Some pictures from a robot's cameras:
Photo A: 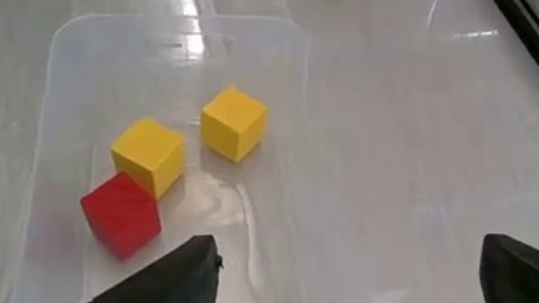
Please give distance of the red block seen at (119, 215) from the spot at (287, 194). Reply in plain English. Estimated: 10.7 cm.
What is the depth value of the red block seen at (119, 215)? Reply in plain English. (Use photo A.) Roughly 27.4 cm from the viewpoint.
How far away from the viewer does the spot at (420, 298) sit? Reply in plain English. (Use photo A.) 29.9 cm from the camera.
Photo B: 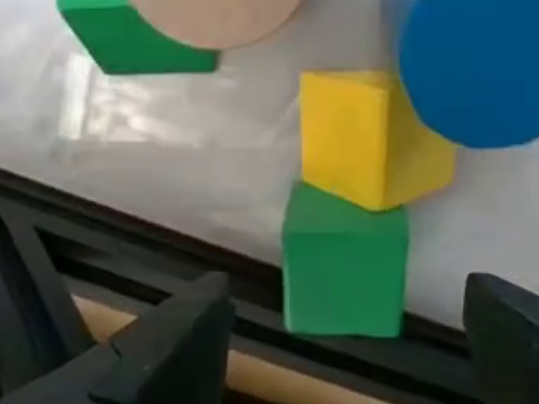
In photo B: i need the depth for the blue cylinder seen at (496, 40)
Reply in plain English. Looks like 7.9 cm.
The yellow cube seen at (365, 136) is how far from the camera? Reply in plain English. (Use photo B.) Somewhere near 12.8 cm.
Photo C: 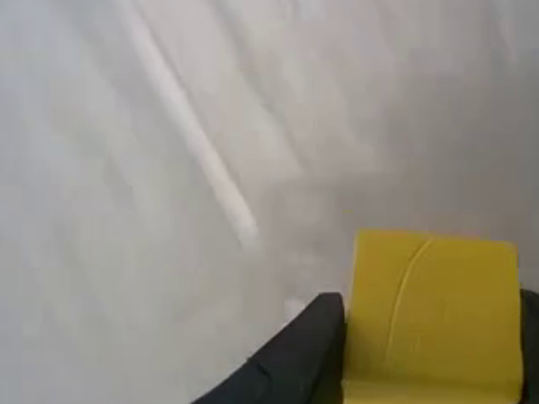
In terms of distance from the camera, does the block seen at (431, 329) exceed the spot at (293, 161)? No
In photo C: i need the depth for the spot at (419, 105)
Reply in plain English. It's 12.2 cm away.
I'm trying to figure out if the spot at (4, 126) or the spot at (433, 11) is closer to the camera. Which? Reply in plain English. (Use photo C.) The spot at (433, 11), by the look of it.
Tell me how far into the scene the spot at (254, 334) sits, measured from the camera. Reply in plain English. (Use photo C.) The depth is 14.0 cm.
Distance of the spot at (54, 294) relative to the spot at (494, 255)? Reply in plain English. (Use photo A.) Roughly 24.9 cm in a straight line.
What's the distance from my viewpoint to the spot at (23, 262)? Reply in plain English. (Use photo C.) I'd estimate 15.4 cm.
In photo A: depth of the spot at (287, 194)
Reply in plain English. About 33.5 cm.
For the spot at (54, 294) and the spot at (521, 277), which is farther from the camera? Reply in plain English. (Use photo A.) Probably the spot at (54, 294).
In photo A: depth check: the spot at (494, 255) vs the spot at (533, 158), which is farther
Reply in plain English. Looks like the spot at (533, 158).
